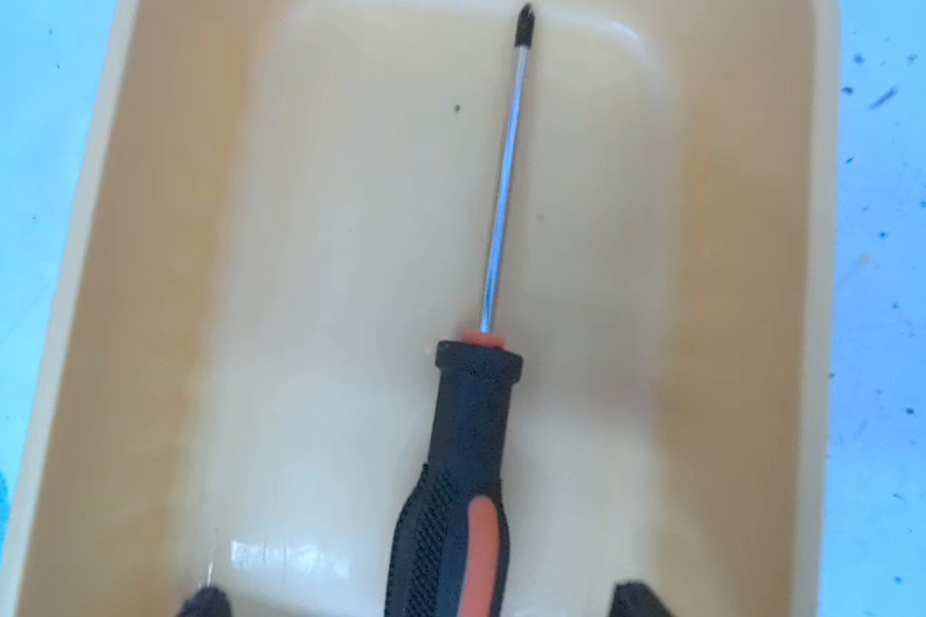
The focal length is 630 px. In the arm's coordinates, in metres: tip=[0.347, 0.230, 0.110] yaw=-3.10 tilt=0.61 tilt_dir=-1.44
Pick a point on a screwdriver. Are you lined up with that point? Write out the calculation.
Screwdriver: pixel (448, 557)
Going straight down, the gripper lands at: (433, 497)
Error right in the picture ≈ 0.004 m
Error up in the picture ≈ -0.012 m
Picture right, in the arm's axes = (cos(yaw), sin(yaw)) = (cos(-3.10), sin(-3.10)) = (-0.999, -0.042)
Picture up, in the arm's axes = (-sin(yaw), cos(yaw)) = (0.042, -0.999)
Move = error right × picture right + error up × picture up = 0.004 × (-0.999, -0.042) + (-0.012) × (0.042, -0.999) = (-0.005, 0.012) m
New position = tip + move = (0.347, 0.230) + (-0.005, 0.012) = (0.342, 0.242) m
Distance to move = √((-0.005)² + 0.012²) = 0.013 m
Lined up (within 0.02 m)? 0.013 < 0.02, so yes
